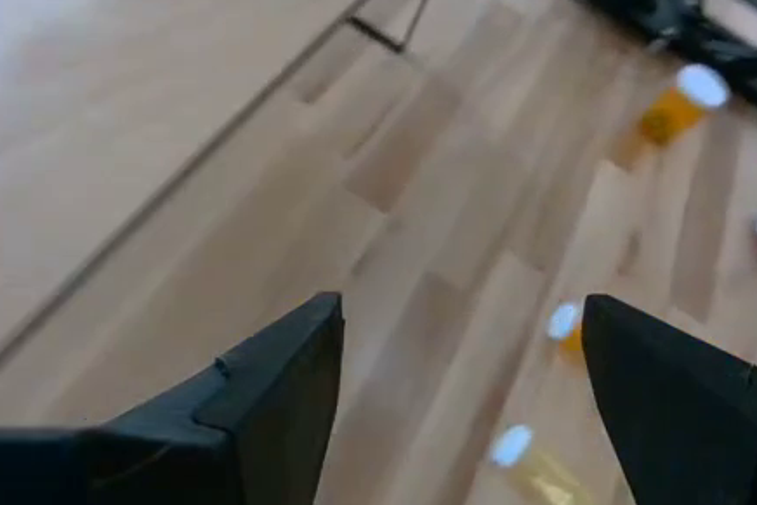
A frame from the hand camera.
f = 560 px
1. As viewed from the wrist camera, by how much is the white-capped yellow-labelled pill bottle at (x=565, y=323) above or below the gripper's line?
0.150m down
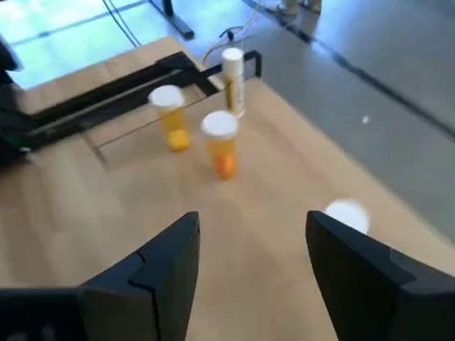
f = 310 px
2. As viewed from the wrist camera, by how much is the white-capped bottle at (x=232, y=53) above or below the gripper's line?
0.057m up
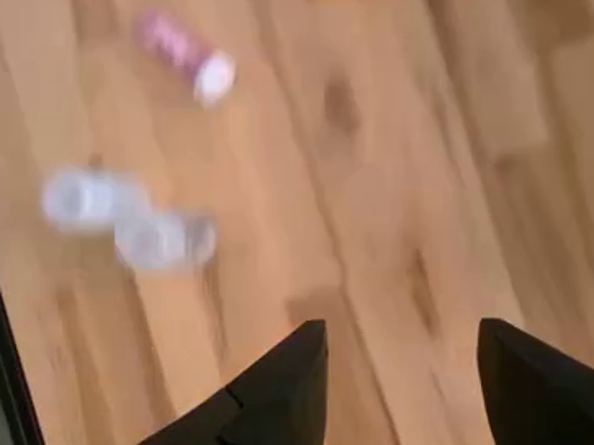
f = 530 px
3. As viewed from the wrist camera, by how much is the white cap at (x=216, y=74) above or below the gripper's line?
0.042m up
